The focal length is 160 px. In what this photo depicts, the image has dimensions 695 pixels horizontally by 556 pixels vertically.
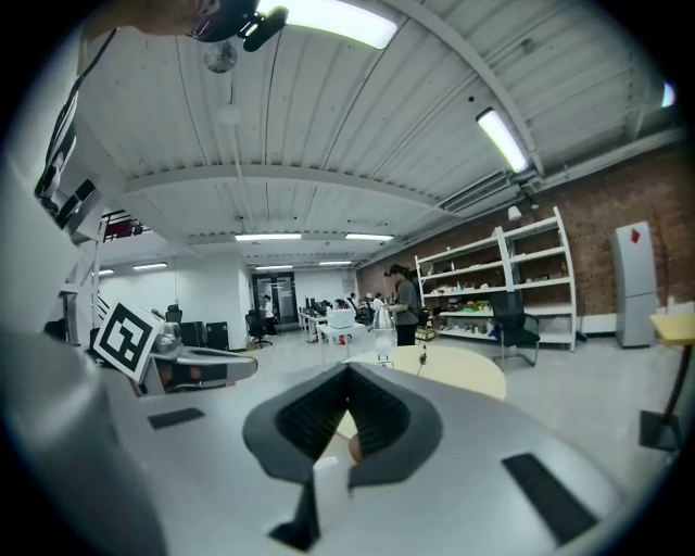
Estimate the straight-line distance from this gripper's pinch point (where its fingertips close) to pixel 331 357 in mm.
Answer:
3306

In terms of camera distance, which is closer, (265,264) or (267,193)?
(267,193)

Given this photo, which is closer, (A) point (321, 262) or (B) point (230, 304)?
(B) point (230, 304)

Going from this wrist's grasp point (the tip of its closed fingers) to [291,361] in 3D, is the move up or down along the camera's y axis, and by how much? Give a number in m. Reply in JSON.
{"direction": "down", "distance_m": 1.593}

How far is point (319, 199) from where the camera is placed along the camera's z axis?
2502 millimetres

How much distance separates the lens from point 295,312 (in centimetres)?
533.8

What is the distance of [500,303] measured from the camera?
1790 mm

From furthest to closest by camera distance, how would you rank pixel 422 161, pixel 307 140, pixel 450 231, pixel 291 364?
pixel 450 231, pixel 291 364, pixel 422 161, pixel 307 140

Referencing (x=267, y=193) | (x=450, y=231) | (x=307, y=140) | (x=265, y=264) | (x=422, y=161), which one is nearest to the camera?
(x=307, y=140)

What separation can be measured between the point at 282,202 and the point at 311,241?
1915 millimetres

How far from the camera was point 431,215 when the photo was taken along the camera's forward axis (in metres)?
3.334

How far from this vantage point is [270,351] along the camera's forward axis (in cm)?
377.7

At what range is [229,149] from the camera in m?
1.199

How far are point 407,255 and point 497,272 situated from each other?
2.666m

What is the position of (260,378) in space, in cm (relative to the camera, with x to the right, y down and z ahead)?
(-148.2, 162.0, 230.3)

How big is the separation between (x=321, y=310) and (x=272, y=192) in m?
2.778

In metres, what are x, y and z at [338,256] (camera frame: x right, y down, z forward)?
(-0.351, -0.807, 5.317)

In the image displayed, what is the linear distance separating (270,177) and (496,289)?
3.665 metres

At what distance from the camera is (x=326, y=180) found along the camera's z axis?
73.27 inches

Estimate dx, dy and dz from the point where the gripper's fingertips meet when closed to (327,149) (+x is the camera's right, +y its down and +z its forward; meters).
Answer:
(-0.234, -1.532, 1.426)

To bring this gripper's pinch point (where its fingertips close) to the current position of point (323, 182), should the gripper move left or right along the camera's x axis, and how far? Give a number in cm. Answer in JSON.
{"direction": "left", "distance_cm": 31.6}

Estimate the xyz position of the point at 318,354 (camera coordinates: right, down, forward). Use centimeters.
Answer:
(-66.1, 160.2, 337.8)

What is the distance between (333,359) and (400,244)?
3.828 m

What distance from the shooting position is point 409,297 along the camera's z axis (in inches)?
74.05

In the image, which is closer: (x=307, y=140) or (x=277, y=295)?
(x=307, y=140)

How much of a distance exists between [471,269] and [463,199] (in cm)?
128.2

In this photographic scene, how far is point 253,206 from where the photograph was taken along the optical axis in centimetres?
232.7
